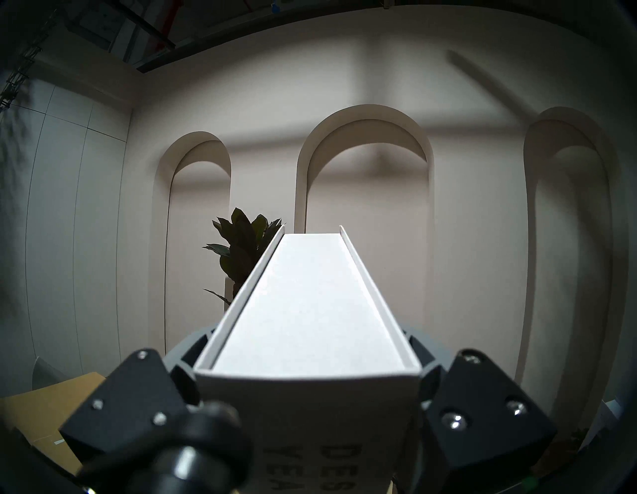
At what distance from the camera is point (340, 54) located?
144.1cm

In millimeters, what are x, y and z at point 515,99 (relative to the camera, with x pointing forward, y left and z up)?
(1119, -1157, 831)

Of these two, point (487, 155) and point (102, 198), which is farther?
point (102, 198)

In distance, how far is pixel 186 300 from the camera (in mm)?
1956

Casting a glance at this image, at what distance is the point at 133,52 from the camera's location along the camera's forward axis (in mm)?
2589

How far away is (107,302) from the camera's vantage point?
1.868 meters

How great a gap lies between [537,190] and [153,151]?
282.5 centimetres

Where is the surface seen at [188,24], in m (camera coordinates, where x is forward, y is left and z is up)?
(2.875, 1.840, 3.271)

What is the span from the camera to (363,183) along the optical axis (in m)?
1.558

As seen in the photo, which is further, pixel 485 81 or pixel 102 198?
pixel 102 198

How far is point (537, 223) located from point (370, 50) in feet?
4.863

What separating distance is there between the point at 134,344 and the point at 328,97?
249.0cm

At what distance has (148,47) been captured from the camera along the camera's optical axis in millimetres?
2522

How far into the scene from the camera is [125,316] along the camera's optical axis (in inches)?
76.25

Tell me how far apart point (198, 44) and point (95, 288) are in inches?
90.39

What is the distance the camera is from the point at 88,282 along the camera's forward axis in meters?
1.698

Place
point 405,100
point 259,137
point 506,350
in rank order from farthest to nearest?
point 259,137
point 405,100
point 506,350
